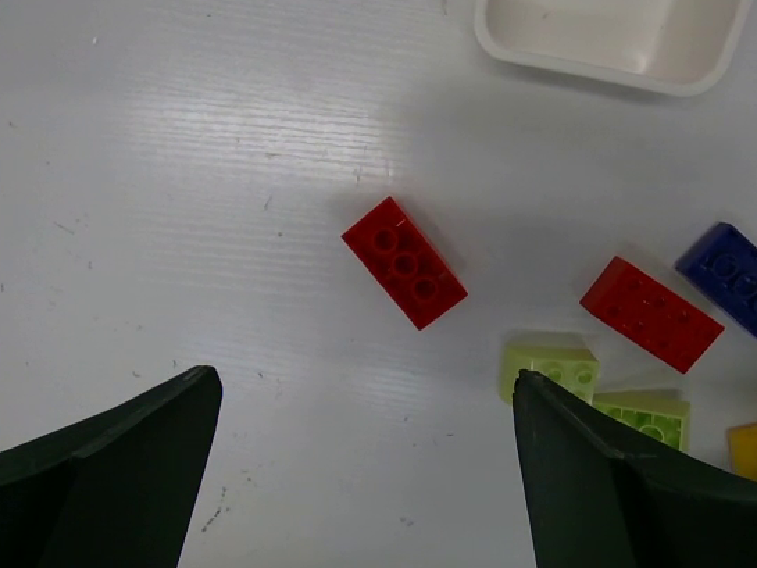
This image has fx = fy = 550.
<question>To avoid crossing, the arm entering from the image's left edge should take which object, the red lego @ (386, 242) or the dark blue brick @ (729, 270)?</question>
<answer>the red lego</answer>
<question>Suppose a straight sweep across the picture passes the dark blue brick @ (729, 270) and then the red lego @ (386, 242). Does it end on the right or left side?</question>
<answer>left</answer>
